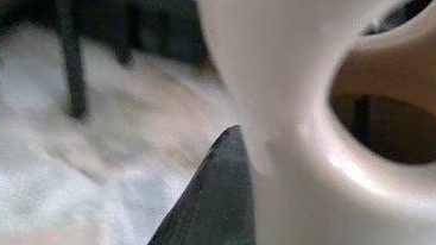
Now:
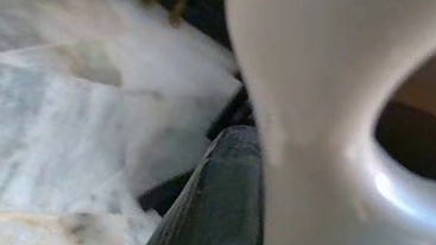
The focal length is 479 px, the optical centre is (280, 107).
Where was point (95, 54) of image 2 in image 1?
[200, 143]
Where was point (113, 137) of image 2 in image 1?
hidden
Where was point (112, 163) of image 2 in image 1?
hidden
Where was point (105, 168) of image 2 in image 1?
out of view
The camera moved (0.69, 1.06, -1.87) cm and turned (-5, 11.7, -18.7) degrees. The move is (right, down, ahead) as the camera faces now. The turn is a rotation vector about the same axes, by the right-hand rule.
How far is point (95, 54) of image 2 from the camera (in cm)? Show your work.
Same point in image 1: (200, 143)
Lens distortion: small
Without the rotation = (200, 143) rotated by (5, -11.7, 18.7) degrees = (95, 57)
Disparity in y = 57 - 54 = 3 px, too small to triangulate
Depth by eye ~ 110.3 cm
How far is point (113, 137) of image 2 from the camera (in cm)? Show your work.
Same point in image 1: hidden, so can't triangulate
Depth by eye ~ 99.4 cm
